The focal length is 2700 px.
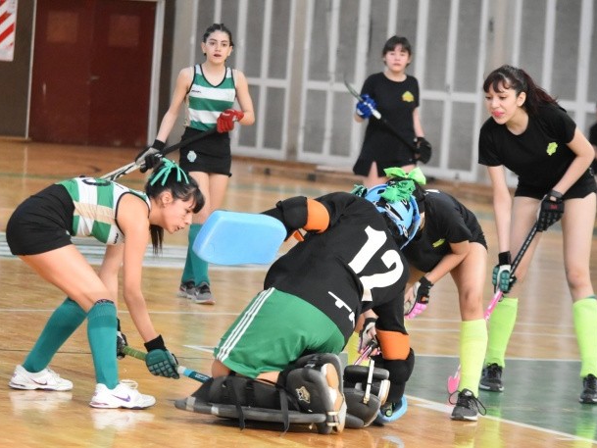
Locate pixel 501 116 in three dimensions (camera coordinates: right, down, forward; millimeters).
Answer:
(1003, -533, 13375)

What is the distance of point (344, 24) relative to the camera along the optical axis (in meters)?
47.6

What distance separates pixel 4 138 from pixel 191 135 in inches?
1208

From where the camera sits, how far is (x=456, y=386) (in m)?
12.9

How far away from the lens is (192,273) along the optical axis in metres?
17.9

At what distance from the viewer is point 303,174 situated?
4288cm

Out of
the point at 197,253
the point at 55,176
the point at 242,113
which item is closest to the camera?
the point at 197,253

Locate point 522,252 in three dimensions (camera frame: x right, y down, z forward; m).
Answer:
(1.15, 0.15, 13.97)

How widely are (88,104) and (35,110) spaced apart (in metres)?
1.16

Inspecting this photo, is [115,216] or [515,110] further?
[515,110]

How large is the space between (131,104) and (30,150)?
6846mm

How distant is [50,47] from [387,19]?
7354 mm

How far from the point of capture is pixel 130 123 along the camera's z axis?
5173 cm

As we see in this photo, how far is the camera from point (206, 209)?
1814 cm

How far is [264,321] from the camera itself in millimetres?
10742

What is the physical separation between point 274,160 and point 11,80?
5.12 m

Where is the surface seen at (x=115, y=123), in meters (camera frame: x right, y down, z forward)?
(-3.50, -1.93, 51.56)

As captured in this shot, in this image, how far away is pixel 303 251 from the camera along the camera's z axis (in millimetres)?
11048

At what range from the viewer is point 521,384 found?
552 inches

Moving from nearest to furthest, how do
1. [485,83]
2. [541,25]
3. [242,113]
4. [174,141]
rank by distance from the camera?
[485,83] < [242,113] < [541,25] < [174,141]

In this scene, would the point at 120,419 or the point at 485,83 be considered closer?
the point at 120,419

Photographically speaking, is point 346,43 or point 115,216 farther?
point 346,43

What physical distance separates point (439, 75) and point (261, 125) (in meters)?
6.35
